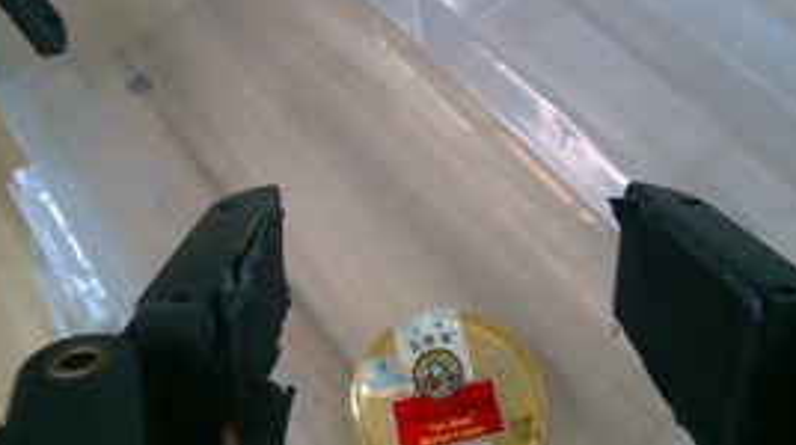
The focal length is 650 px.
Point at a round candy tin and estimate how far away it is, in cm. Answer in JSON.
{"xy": [447, 396], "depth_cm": 22.2}
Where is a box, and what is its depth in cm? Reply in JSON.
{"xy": [696, 10], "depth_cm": 31.1}
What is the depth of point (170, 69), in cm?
33.3
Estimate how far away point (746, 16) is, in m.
0.306
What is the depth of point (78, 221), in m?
0.194
